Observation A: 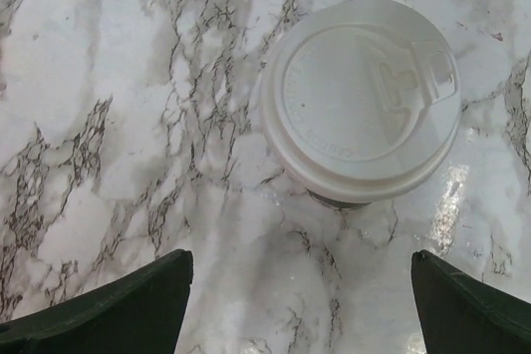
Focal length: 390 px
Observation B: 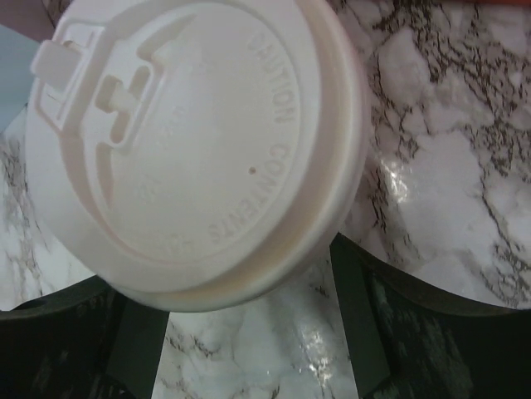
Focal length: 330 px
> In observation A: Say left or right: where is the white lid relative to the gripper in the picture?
right
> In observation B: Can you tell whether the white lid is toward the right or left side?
left
